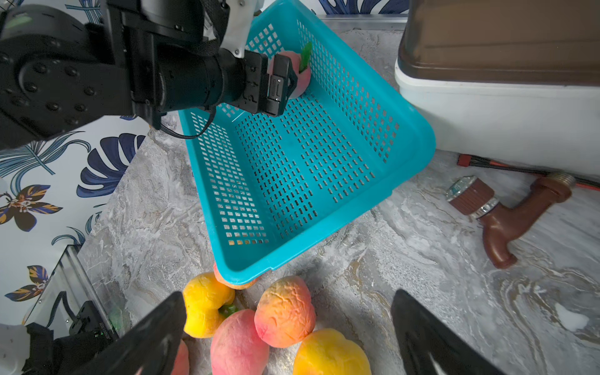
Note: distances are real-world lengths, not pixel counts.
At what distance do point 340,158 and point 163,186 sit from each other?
0.411m

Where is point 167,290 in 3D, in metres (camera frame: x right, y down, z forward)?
(-0.233, 0.189, 0.397)

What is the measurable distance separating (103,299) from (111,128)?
39.8 centimetres

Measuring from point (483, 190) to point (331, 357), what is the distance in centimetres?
22.3

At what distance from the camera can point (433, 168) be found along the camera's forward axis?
0.275m

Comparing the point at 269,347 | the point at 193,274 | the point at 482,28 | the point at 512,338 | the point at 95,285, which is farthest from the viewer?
the point at 95,285

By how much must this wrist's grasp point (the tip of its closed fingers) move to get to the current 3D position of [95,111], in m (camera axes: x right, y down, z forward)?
(-0.138, -0.098, 0.052)

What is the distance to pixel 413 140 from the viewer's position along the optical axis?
20.2 centimetres

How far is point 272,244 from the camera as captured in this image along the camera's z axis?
0.322 m

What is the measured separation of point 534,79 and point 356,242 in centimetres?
21.5

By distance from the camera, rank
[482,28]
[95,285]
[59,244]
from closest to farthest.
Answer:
[482,28]
[95,285]
[59,244]

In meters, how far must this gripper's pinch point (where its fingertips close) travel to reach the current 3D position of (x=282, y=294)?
0.165

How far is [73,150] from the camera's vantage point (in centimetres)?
52.1

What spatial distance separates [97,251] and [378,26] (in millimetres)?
781

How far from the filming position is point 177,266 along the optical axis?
40.4cm

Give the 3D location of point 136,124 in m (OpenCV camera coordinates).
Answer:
(-0.449, -0.160, 0.611)

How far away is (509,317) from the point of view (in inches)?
8.30

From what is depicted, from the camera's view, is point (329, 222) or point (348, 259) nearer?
point (329, 222)

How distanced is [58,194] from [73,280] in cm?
20.5

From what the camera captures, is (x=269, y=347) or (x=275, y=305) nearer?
(x=275, y=305)

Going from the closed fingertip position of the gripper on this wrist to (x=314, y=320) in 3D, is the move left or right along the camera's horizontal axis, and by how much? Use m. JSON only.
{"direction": "right", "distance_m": 0.027}

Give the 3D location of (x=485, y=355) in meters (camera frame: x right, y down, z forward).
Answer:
(0.195, 0.161, 0.210)

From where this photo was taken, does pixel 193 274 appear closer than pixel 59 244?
Yes

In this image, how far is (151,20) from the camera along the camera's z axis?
0.153 metres

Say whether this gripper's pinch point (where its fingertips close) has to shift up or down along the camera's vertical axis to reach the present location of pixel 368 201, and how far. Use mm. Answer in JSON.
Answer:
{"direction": "up", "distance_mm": 35}

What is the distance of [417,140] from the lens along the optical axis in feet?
0.637

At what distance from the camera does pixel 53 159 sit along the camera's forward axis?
49.8 centimetres
